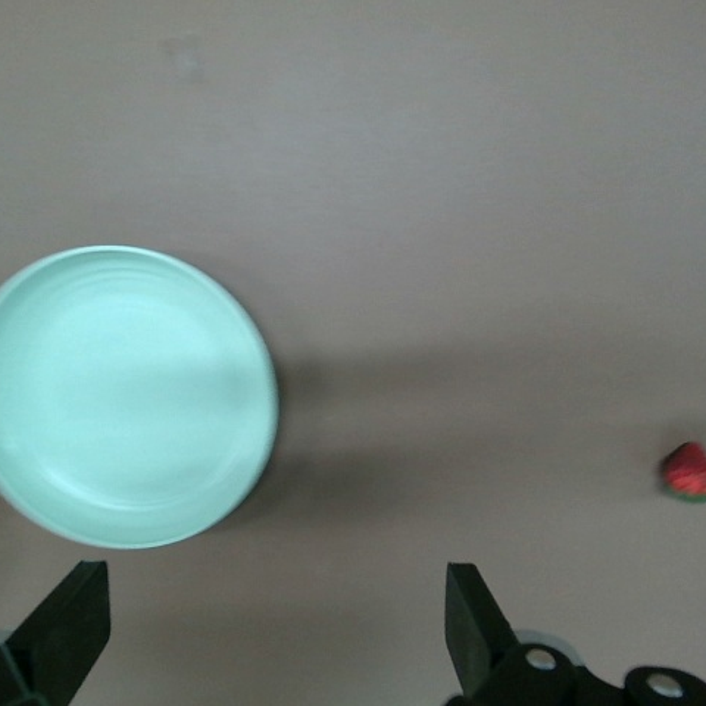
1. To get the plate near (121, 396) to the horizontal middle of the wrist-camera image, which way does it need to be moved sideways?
right
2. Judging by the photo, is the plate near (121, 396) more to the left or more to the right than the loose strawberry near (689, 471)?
left
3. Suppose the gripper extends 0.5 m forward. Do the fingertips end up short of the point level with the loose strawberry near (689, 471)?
No.
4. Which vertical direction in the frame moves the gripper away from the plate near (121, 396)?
down
